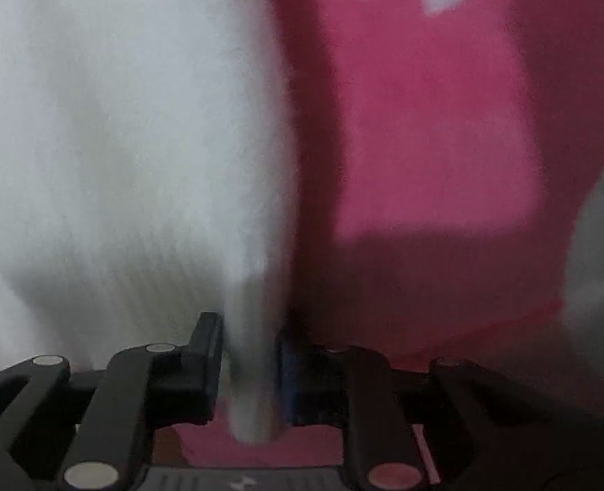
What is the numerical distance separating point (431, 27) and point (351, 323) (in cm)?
7.7

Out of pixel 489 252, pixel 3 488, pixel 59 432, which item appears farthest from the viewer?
pixel 489 252

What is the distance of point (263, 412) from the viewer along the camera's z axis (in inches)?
5.13

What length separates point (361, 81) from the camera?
108 mm

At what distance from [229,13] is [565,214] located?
8.6 centimetres

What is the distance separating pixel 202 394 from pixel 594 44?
3.99 inches

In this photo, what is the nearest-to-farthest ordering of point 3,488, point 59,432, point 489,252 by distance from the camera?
1. point 3,488
2. point 59,432
3. point 489,252

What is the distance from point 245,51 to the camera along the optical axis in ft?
0.363

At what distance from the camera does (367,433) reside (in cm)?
7.2

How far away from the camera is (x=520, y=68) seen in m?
0.092

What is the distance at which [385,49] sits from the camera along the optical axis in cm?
10.3

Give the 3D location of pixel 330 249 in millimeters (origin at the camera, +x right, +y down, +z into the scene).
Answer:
(7, 1, 128)

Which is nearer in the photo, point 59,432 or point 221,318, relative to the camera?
point 59,432

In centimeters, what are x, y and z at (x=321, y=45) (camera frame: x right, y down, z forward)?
(0.5, -4.4, 10.9)

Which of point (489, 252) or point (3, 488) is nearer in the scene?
point (3, 488)

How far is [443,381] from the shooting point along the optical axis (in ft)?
0.285

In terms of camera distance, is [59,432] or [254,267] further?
[254,267]

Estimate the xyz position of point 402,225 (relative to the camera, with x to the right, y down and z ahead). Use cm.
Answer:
(2.3, -0.4, 11.7)

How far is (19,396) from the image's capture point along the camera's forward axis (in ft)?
0.240

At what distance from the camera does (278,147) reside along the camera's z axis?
119mm

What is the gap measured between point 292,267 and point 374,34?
59 mm

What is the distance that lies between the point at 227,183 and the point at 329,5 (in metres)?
0.048
